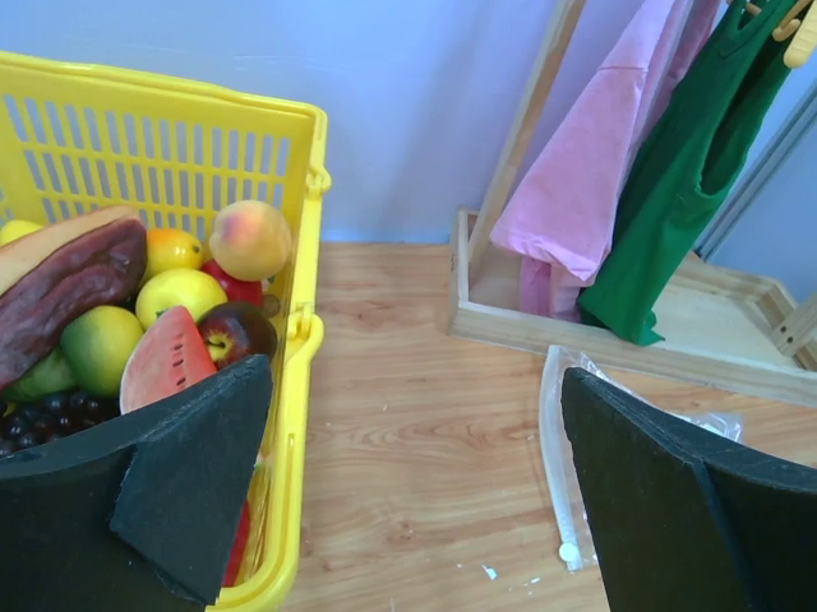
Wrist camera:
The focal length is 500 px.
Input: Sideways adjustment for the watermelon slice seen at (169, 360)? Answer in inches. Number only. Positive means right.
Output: -7.5
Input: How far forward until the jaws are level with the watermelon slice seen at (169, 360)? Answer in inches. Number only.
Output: 5.0
